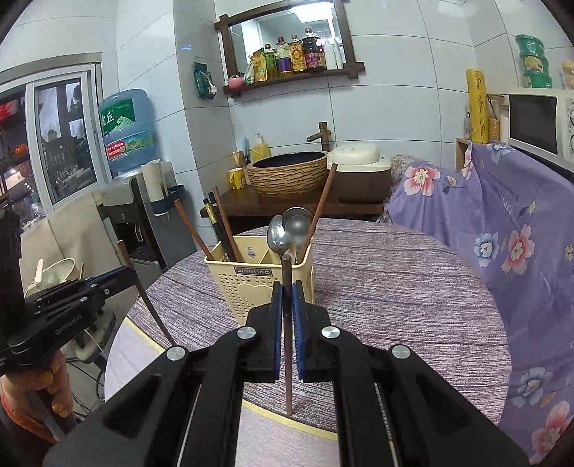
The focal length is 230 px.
Operator: Which is farther out, the spot at pixel 248,351 or the spot at pixel 119,130? Format: JSON
Robot: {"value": "spot at pixel 119,130"}
Operator: Which is at a greater distance from the camera, the spot at pixel 263,377 or the spot at pixel 161,87? Format: JSON
Robot: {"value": "spot at pixel 161,87"}
Operator: Let me check the distance from the spot at pixel 291,94 to the spot at pixel 458,337. Use cm. Format: JSON
Robot: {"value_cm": 124.3}
Operator: Out of the spot at pixel 291,94 and the spot at pixel 184,307, which one is the farther away? Format: JSON
Robot: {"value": "spot at pixel 291,94"}
Operator: From this vantage point, how far off is the spot at pixel 458,337 (cm)? Format: JSON
Robot: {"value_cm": 25.5}
